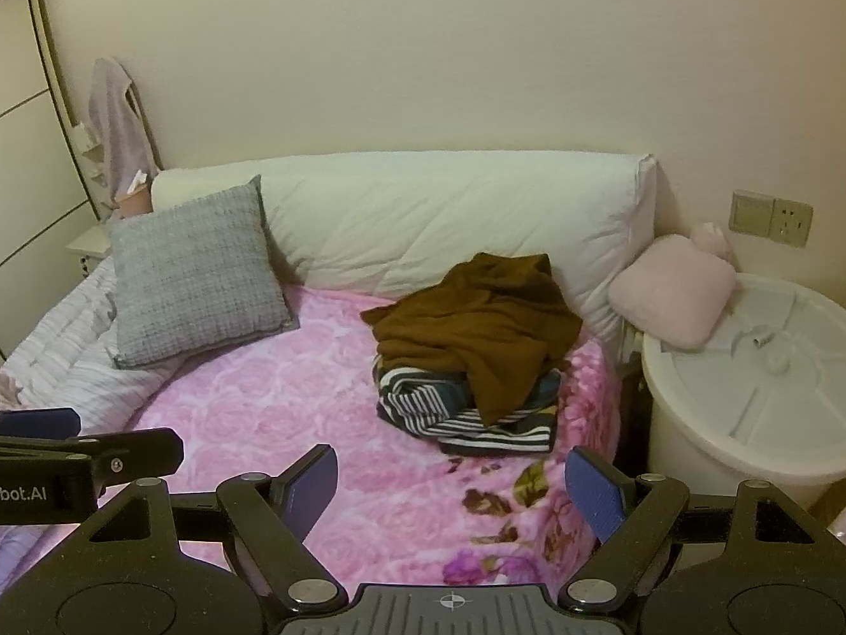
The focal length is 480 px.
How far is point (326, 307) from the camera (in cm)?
103.3
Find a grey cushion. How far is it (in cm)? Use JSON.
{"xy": [196, 280], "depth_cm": 91.7}
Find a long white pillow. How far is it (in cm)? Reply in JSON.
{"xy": [362, 222], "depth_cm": 94.9}
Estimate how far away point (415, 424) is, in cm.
65.1
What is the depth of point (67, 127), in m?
1.524
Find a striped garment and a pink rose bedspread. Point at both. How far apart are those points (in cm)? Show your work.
Striped garment: pixel (429, 406), depth ~ 63.4 cm
Pink rose bedspread: pixel (412, 512), depth ~ 61.7 cm
Difference across the image ~ 14.8 cm
Depth difference = 63.4 - 61.7 = 1.7 cm
Distance = sqrt(difference across the image**2 + depth difference**2) = sqrt(14.8**2 + 1.7**2) = 14.9 cm
